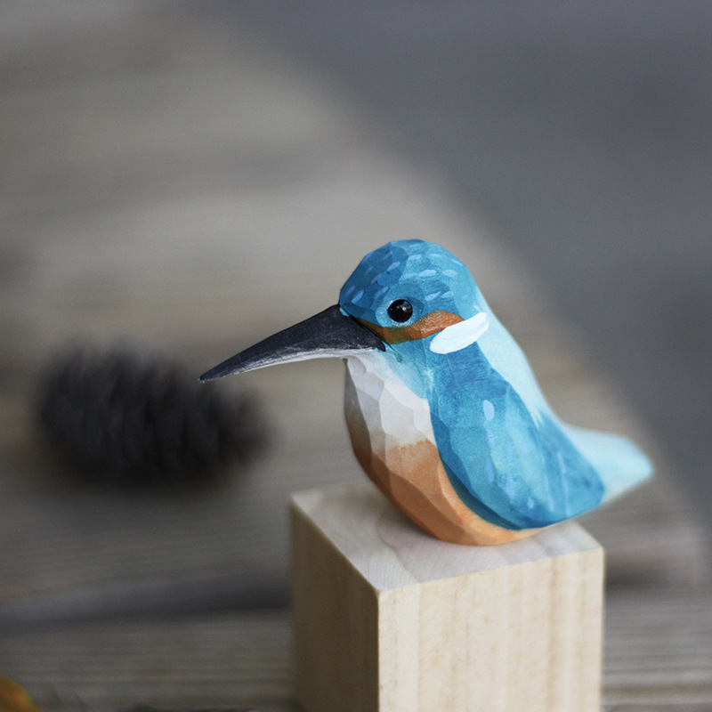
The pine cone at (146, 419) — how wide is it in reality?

Close to 3.2 cm.

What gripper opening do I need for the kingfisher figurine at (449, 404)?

About 3.6 cm.

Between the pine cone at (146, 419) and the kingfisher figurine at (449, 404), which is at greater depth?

Probably the pine cone.

